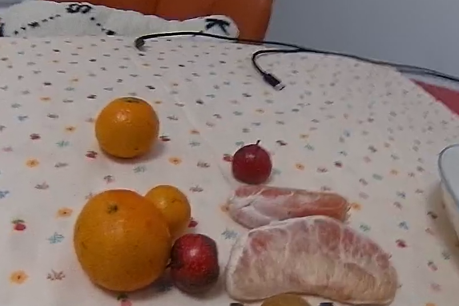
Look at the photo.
Measure the width of the dark red fruit near column 194, row 253 from the image. Report lengths in mm. Use a full sentence.
To grasp the dark red fruit near column 194, row 253, the gripper must open about 20mm.
Ranking the small orange near column 127, row 126 and the big orange near column 121, row 237 by distance from the camera, which comes out farther? Use a full sentence.
Seen from the camera, of the small orange near column 127, row 126 and the big orange near column 121, row 237 the further one is the small orange.
